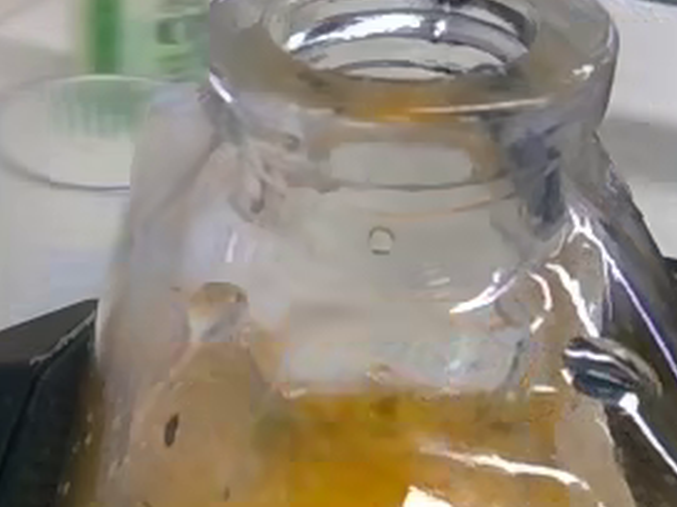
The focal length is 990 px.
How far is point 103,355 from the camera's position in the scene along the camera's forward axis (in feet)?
0.264

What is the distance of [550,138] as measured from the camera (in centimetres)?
8.2

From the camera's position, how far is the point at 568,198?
0.275 feet

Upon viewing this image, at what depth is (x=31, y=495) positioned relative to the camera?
0.224 feet

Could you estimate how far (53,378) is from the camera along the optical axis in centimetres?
7.5

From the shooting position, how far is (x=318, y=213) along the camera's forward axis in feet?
0.261

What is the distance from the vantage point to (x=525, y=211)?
8.1 centimetres

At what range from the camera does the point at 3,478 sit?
6.6 centimetres
